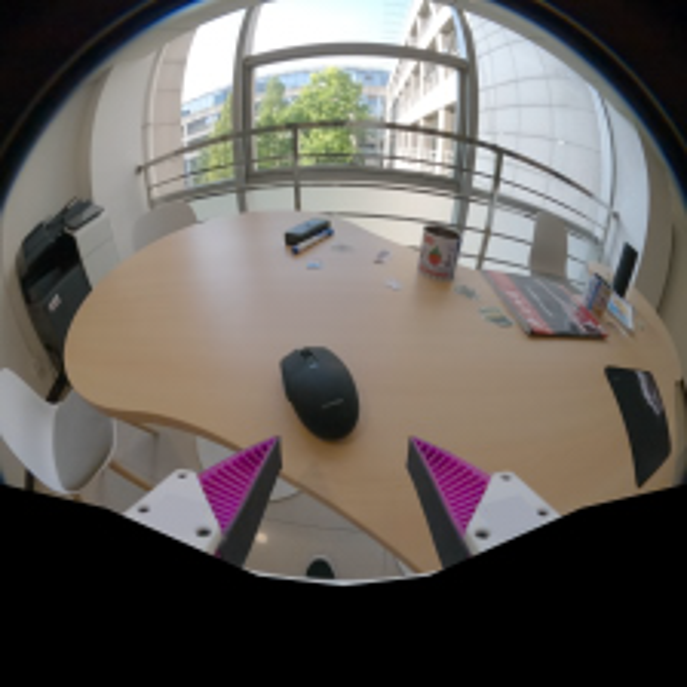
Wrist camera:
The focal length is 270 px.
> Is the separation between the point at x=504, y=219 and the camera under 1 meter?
no
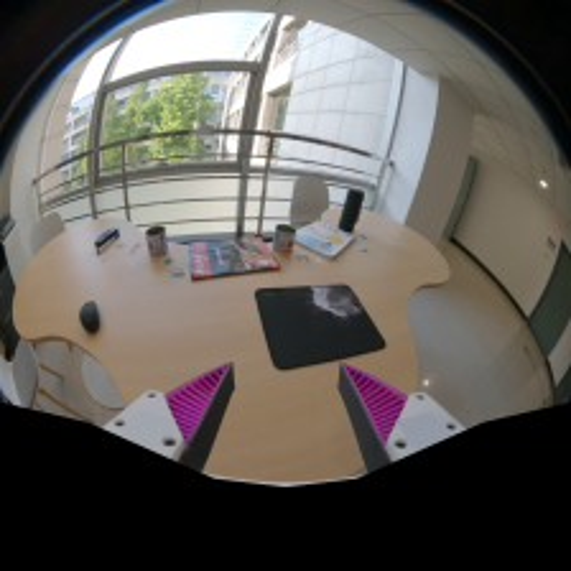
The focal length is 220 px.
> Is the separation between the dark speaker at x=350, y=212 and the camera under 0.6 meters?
no
